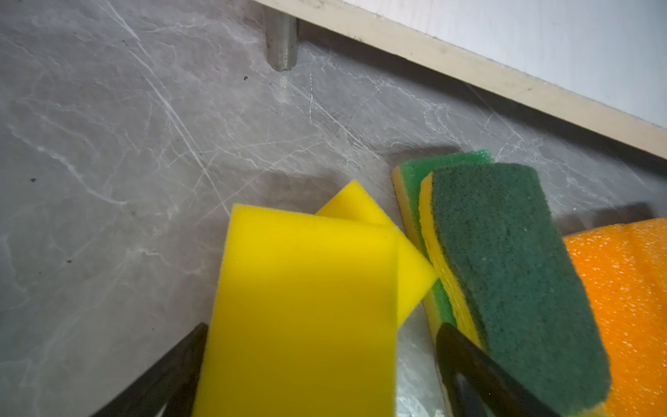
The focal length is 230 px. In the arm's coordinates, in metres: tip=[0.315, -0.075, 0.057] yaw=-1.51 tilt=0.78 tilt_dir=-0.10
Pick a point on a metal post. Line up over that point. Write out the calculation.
Metal post: pixel (279, 22)
Where the gripper would land: (323, 339)
Gap right in the picture ≈ -0.025 m
Gap up in the picture ≈ 0.164 m
Picture right, in the arm's axes = (cos(yaw), sin(yaw)) = (cos(-1.51), sin(-1.51)) = (0.061, -0.998)
Picture up, in the arm's axes = (-sin(yaw), cos(yaw)) = (0.998, 0.061)
Move = gap right · picture right + gap up · picture up = -0.025 · (0.061, -0.998) + 0.164 · (0.998, 0.061) = (0.162, 0.035) m
Target = tip + move = (0.315, -0.075) + (0.162, 0.035) = (0.477, -0.040) m
Length of the move = √(0.162² + 0.035²) = 0.166 m
Lined up to begin with (within 0.02 m)? 0.166 ≥ 0.02, so no
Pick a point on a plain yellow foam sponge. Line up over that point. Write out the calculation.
Plain yellow foam sponge: pixel (311, 264)
Where the gripper would land: (323, 339)
Gap right in the picture ≈ -0.006 m
Gap up in the picture ≈ 0.026 m
Picture right, in the arm's axes = (cos(yaw), sin(yaw)) = (cos(-1.51), sin(-1.51)) = (0.061, -0.998)
Picture up, in the arm's axes = (-sin(yaw), cos(yaw)) = (0.998, 0.061)
Move = gap right · picture right + gap up · picture up = -0.006 · (0.061, -0.998) + 0.026 · (0.998, 0.061) = (0.026, 0.008) m
Target = tip + move = (0.315, -0.075) + (0.026, 0.008) = (0.341, -0.067) m
Length of the move = √(0.026² + 0.008²) = 0.027 m
Lined up to begin with (within 0.02 m)? 0.027 ≥ 0.02, so no
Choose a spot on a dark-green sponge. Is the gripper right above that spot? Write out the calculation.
Dark-green sponge: pixel (499, 236)
Where the gripper would land: (323, 339)
Gap right in the picture ≈ 0.091 m
Gap up in the picture ≈ 0.041 m
Picture right, in the arm's axes = (cos(yaw), sin(yaw)) = (cos(-1.51), sin(-1.51)) = (0.061, -0.998)
Picture up, in the arm's axes = (-sin(yaw), cos(yaw)) = (0.998, 0.061)
Move = gap right · picture right + gap up · picture up = 0.091 · (0.061, -0.998) + 0.041 · (0.998, 0.061) = (0.046, -0.088) m
Target = tip + move = (0.315, -0.075) + (0.046, -0.088) = (0.361, -0.163) m
Length of the move = √(0.046² + (-0.088)²) = 0.099 m
Lined up (within 0.02 m)? 0.099 ≥ 0.02, so no
